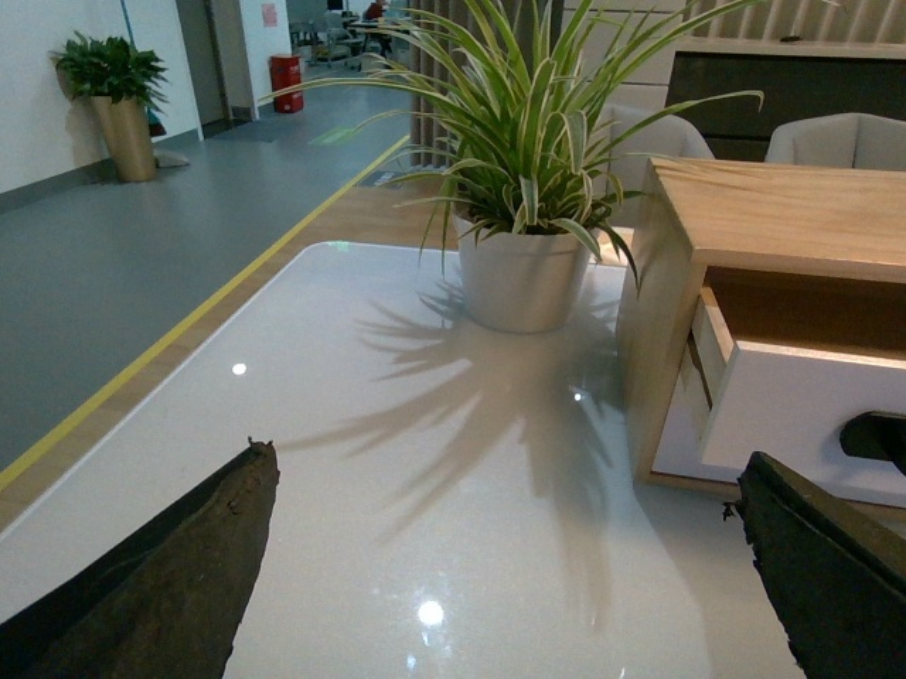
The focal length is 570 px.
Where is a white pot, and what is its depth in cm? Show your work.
Position in the image: (523, 276)
Opposite edges: (460, 268), (578, 291)
Apparent span = √((578 − 460)² + (291 − 268)²) = 120 px
Physical span ≈ 14.1 cm
Distance = focal length × physical span ÷ apparent span = 570 × 14.1 ÷ 120 = 67.0 cm
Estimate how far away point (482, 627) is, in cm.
36.0
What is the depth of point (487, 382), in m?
0.599
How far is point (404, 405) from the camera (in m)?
0.563
